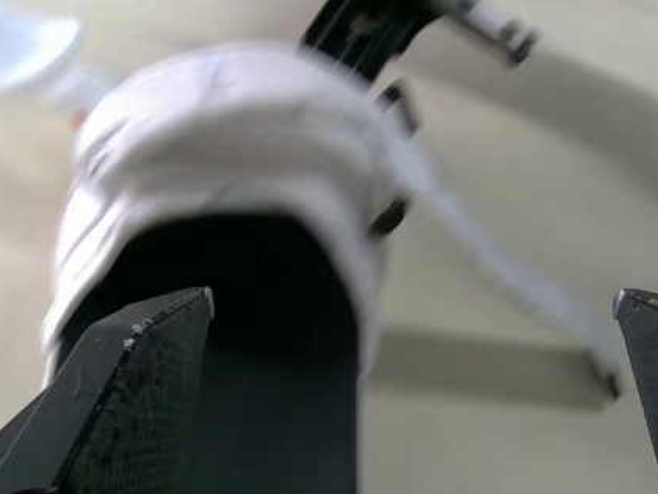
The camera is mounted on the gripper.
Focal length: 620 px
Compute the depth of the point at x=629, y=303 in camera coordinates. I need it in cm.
About 9.7 cm.
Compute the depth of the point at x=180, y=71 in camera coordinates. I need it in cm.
About 14.9 cm.
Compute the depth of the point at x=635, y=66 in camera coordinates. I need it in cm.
About 36.2 cm.
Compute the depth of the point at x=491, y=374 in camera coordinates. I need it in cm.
About 22.0 cm.
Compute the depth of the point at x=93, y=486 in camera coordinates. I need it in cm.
About 6.1 cm.
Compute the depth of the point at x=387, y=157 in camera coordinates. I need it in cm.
About 15.6 cm.
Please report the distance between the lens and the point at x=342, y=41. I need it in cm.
About 23.5 cm.
